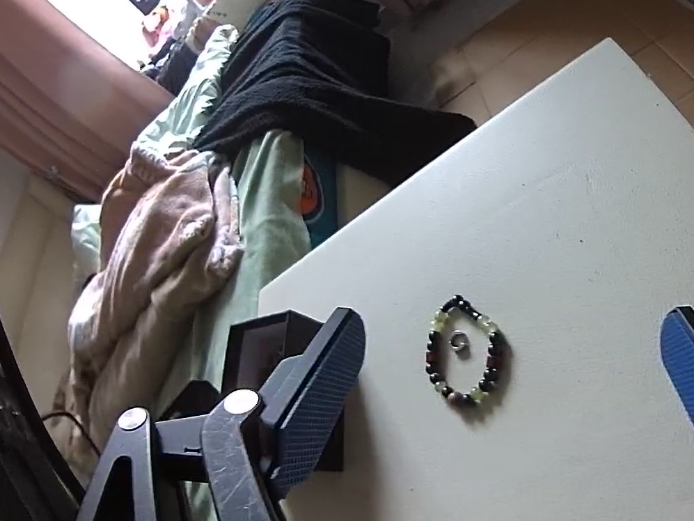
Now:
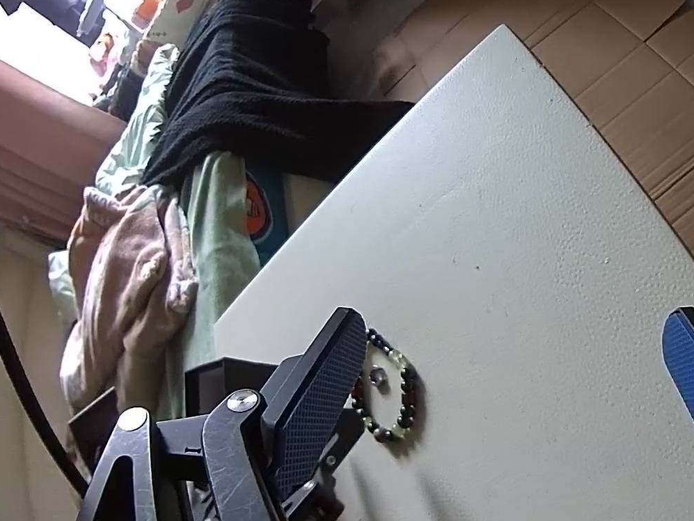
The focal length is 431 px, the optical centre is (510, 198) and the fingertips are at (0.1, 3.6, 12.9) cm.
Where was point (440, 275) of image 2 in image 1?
[540, 248]
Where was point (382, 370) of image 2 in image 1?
[465, 336]
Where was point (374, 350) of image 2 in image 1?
[459, 315]
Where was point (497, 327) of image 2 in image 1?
[597, 296]
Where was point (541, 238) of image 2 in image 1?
[648, 220]
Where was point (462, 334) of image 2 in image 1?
[560, 302]
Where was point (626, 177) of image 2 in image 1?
out of view
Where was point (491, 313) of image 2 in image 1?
[592, 282]
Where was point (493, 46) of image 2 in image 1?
[600, 56]
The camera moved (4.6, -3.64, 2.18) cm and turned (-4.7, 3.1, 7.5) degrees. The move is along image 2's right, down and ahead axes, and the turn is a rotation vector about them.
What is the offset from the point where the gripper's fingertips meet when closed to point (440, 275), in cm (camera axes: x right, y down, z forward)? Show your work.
In image 1: (540, 248)
Lens distortion: small
With the camera's turn undone = (540, 248) rotated by (4.7, -3.1, -7.5) degrees = (520, 210)
Disparity in x = 520 − 440 = 80 px
Pixels from centre = 520 − 510 = 10 px
Depth = (focal length × move right − pixels from centre × move ahead) ÷ disparity = (431 × 4.6 − 10 × 2.18) ÷ 80 = (1982.6 − 21.8) ÷ 80 = 1960.8 ÷ 80 = 24.5 cm
Right of the camera = (x − centre x) × depth ÷ focal length = (440 − 510) × 24.5 ÷ 431 = -4.0 cm
Down from the camera = (y − centre y) × depth ÷ focal length = (275 − 198) × 24.5 ÷ 431 = 4.4 cm
Offset = (right, down, depth) − fingertips = (-4.0, 4.4, 24.5) − (0.1, 3.6, 12.9) = (-4.1, 0.8, 11.6) cm
Between the fingers? no
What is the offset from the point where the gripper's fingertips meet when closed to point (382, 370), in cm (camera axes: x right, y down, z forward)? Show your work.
In image 1: (465, 336)
Lens distortion: too large to triangulate
Estimated depth ≈ 23.8 cm
Right of the camera ≈ -7.7 cm
Down from the camera ≈ 10.4 cm
Offset = (right, down, depth) − fingertips = (-7.7, 10.4, 23.8) − (0.1, 3.6, 12.9) = (-7.8, 6.8, 10.9) cm
Between the fingers? no
